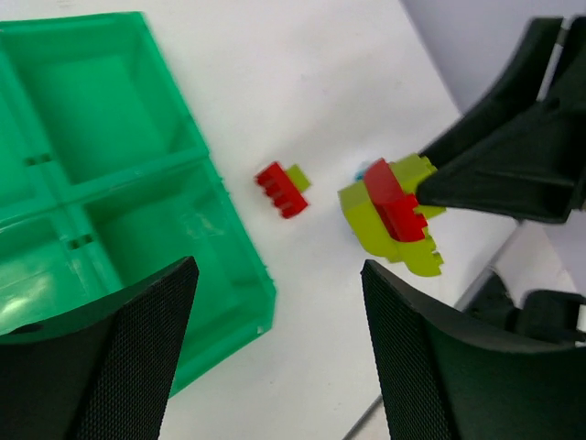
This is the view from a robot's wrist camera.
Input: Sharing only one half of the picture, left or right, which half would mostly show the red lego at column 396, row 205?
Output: right
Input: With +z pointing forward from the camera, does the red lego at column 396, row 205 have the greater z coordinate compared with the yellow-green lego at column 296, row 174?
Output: no
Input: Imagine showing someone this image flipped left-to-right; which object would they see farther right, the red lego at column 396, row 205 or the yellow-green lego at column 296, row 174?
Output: the yellow-green lego
